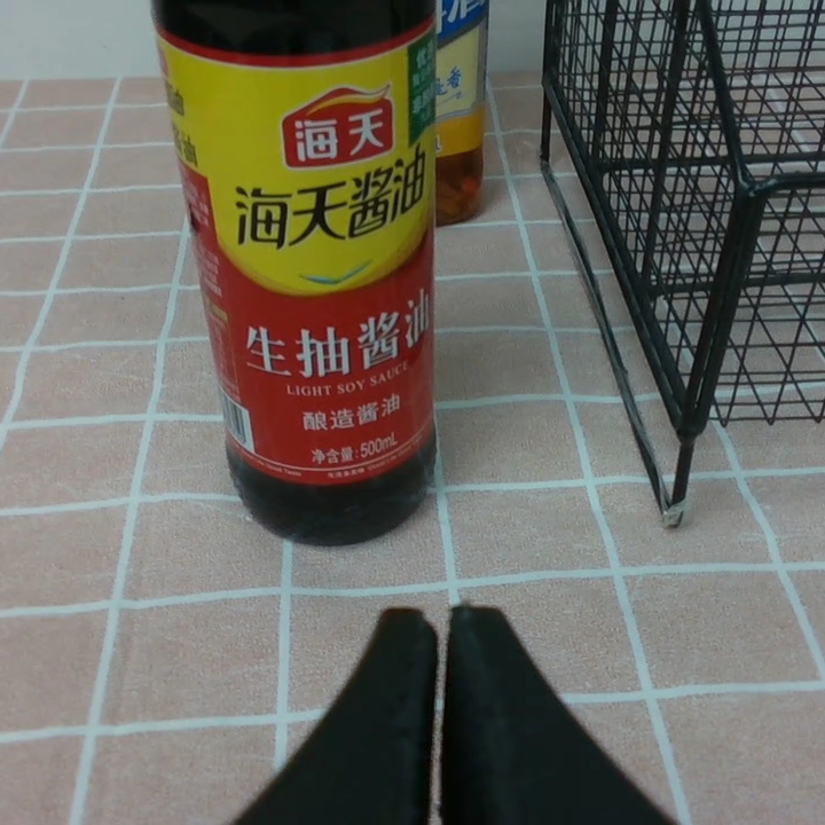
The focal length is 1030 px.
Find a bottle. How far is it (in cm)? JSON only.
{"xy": [301, 76], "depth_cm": 19.8}
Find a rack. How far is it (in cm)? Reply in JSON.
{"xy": [790, 104], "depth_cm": 50.7}
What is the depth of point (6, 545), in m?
0.31
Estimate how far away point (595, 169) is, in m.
0.40
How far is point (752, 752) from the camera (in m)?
0.26
